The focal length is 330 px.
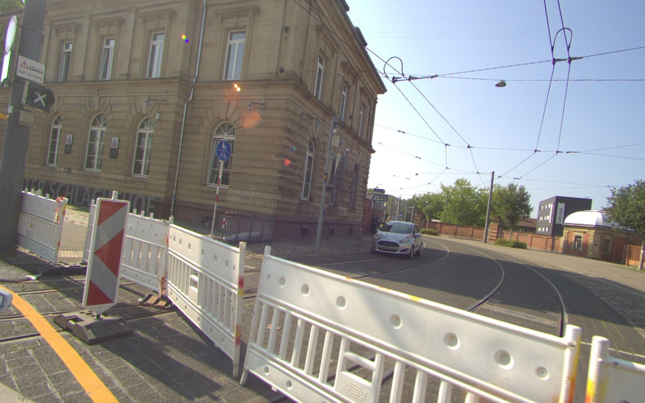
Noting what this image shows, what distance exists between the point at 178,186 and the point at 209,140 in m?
2.45

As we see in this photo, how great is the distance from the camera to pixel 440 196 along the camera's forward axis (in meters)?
50.5

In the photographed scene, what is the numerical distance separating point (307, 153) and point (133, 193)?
776 centimetres

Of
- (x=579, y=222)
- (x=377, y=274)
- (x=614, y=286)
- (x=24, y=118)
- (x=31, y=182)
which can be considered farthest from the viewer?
(x=579, y=222)

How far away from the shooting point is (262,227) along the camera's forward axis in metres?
12.7

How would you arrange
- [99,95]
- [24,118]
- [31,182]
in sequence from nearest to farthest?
[99,95] < [31,182] < [24,118]

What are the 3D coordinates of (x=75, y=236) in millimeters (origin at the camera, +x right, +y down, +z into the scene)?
(-6039, 610, 8052)

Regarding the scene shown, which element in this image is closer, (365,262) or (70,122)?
(365,262)

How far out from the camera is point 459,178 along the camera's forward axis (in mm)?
58135

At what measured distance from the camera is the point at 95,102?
1617 centimetres

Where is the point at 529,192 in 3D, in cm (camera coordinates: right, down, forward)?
(2402, -198, 3880)

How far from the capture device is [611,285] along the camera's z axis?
1369 centimetres

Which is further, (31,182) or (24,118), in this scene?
(24,118)

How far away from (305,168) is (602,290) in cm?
1215

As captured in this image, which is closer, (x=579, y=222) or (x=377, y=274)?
(x=377, y=274)

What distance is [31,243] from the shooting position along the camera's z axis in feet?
18.5

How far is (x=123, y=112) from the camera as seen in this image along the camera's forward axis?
15.4m

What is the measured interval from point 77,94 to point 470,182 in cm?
5869

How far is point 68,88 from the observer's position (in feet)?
55.9

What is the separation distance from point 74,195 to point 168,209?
5.40 meters

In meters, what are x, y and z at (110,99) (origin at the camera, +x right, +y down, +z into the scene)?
(-10.15, -5.10, 15.79)

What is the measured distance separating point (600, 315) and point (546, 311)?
1.56 meters

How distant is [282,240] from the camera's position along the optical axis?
13.1 meters
